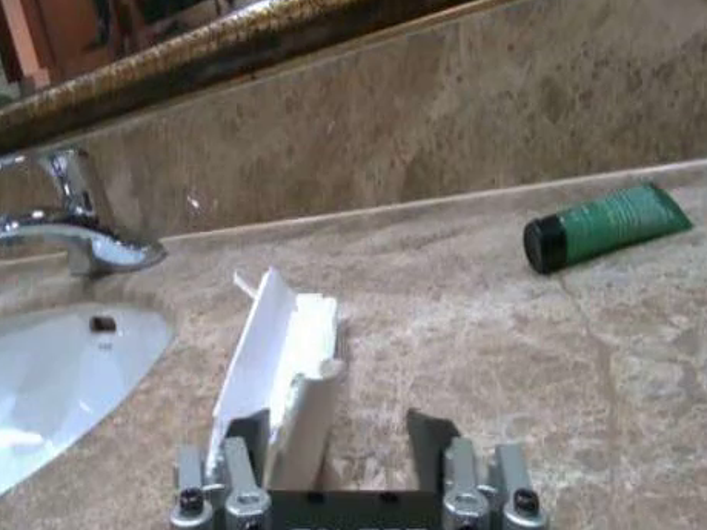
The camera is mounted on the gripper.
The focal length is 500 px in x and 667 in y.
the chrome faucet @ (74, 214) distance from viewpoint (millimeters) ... 561
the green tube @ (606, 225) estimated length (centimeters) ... 9.8
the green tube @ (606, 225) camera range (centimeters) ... 31.1
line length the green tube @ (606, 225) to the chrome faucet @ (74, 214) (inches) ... 20.4
